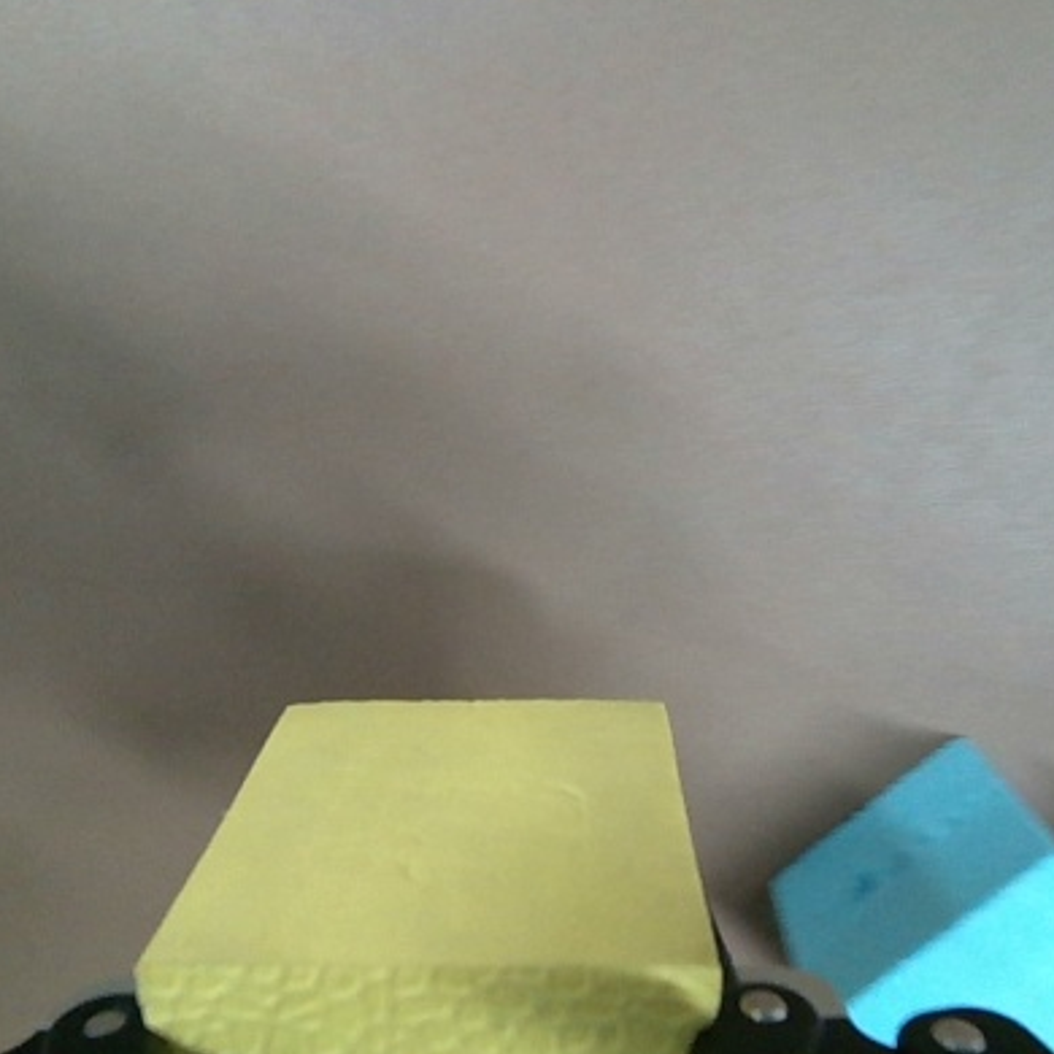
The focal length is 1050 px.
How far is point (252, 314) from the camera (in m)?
0.246
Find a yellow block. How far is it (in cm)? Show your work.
Location: (431, 955)
Edges: (155, 936), (712, 936)
Size in pixels = 712 − 155 = 557 px
Real size ≈ 6.0 cm
Distance from the camera = focal length × real size / size in pixels = 1050 × 6.0 / 557 = 11.3 cm
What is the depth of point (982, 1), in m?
0.220
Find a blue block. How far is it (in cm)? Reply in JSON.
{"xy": [941, 901], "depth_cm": 20.4}
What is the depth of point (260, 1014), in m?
0.109
